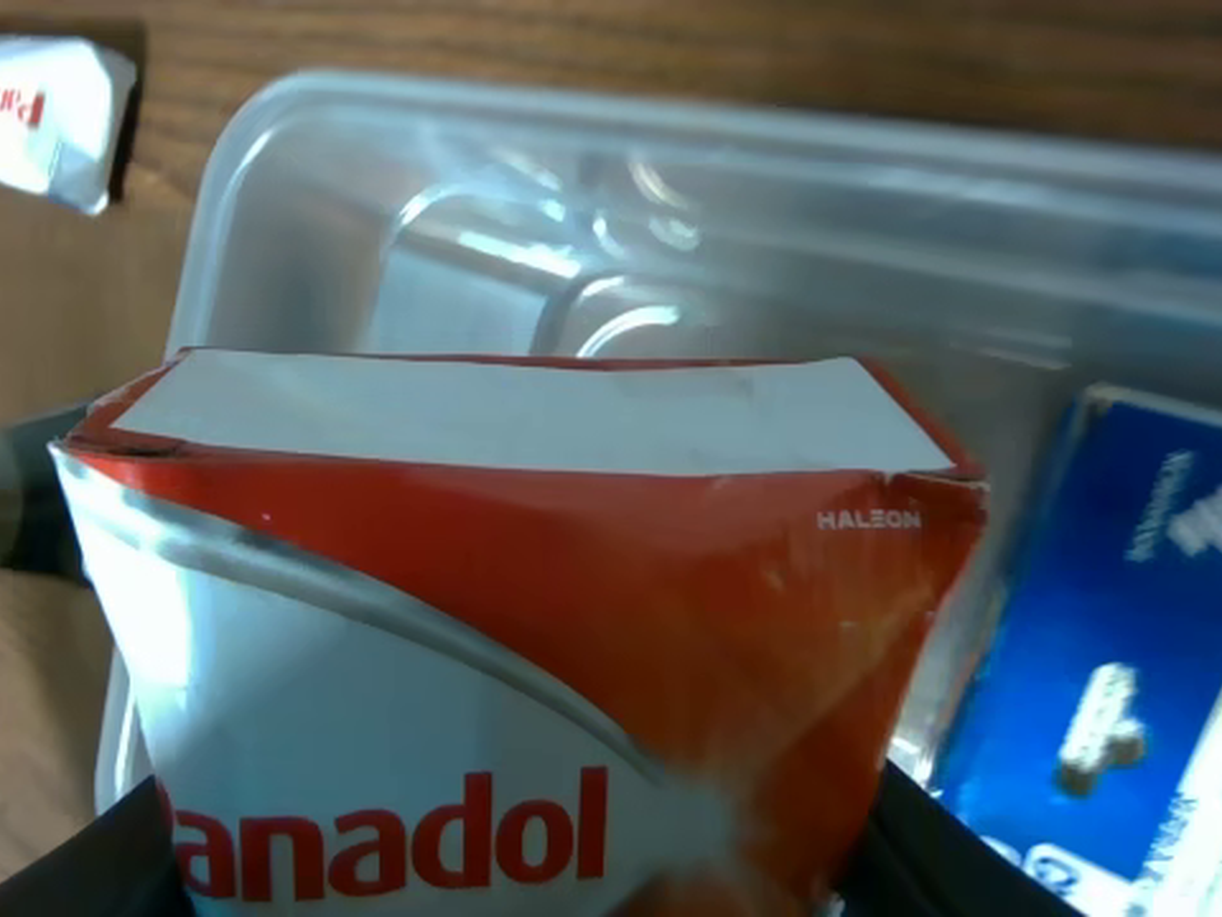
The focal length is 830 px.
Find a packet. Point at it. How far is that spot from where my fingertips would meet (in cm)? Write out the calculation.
Where the fingertips would meet: pixel (533, 758), depth: about 9.5 cm
Packet: pixel (523, 597), depth: about 5.7 cm
Forward = object depth - fingertip depth = 5.7 - 9.5 = -3.8 cm
Right of the fingertips: about -0.1 cm
Down from the fingertips: about -2.5 cm
Straight-line distance = sqrt(forward^2 + right^2 + down^2) = sqrt((-3.8)^2 + (-0.1)^2 + (-2.5)^2) = 4.5 cm
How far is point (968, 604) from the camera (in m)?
0.158
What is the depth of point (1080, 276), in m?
0.150
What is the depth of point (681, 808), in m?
0.062
